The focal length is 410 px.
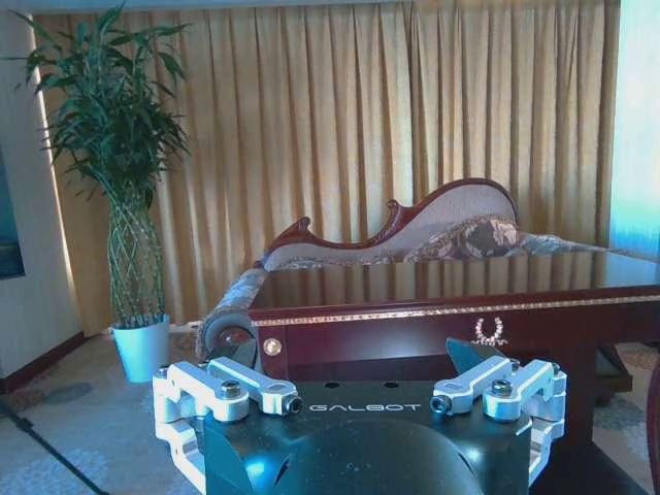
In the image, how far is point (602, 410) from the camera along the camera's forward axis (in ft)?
6.192

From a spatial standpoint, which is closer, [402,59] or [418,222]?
[418,222]

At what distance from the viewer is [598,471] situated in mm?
1411

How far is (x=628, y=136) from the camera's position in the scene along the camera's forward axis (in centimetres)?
259.4

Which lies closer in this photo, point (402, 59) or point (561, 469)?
point (561, 469)

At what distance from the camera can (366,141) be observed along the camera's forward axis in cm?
303.9

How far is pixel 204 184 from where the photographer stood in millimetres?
3045

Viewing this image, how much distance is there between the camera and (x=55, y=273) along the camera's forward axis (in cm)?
288.6

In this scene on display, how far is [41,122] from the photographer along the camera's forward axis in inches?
112.60

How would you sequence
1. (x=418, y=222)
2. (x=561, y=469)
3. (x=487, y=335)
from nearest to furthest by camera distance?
(x=487, y=335), (x=561, y=469), (x=418, y=222)

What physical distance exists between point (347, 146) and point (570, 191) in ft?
5.954

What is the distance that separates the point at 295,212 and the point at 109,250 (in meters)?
1.296

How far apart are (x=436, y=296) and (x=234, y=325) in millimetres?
975

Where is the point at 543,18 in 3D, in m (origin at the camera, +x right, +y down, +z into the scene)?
(1.574, -1.744, 2.996)

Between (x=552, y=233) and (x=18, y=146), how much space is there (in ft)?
12.742

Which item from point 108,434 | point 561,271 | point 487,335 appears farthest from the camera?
point 108,434

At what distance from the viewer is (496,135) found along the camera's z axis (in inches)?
122.39

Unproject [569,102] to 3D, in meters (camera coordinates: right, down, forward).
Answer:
(1.827, -1.154, 3.101)

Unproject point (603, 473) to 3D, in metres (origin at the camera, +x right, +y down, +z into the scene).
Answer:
(0.942, 0.767, 1.400)

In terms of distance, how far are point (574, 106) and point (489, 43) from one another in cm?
82.7

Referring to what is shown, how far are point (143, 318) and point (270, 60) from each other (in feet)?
6.493

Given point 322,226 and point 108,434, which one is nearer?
point 108,434

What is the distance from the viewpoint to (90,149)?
2181mm
